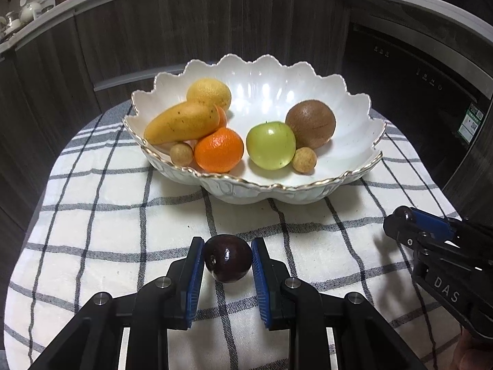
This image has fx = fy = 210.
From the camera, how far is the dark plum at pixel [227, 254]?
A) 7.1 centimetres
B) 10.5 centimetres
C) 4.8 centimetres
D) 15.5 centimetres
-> B
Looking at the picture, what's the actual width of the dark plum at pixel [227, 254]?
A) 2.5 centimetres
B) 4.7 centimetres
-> A
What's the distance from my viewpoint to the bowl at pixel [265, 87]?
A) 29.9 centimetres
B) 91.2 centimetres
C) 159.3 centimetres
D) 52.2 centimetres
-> A
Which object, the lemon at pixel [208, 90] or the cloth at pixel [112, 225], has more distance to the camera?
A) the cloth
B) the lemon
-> B
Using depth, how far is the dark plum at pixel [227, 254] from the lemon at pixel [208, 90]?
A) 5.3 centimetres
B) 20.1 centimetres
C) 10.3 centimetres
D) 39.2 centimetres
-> B
